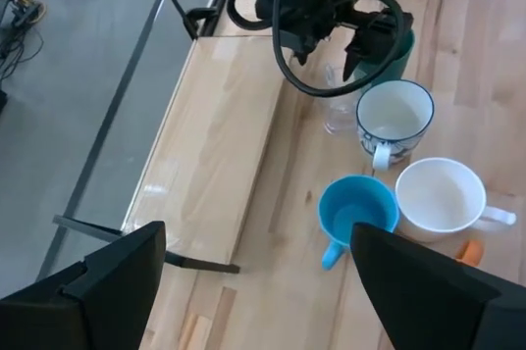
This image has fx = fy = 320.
Q: Filling the blank in 'the white mug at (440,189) is to the ___ of the blue cup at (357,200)', which word makes it false, left or right? Format: JSON
A: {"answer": "left"}
Q: If the box drawn around the handle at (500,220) is expanded until it covers the blue cup too, which vertical edge of the box stays where it was, the right or left one? Format: JSON
A: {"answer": "right"}
Q: With respect to the handle, does a rightward slide of the gripper in the camera image move it away from it or toward it? Format: JSON
A: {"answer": "toward it"}
Q: If you had to nudge the white mug into the gripper's reach, which direction, left or right, in the camera frame would you nudge it? Format: JSON
A: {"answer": "left"}
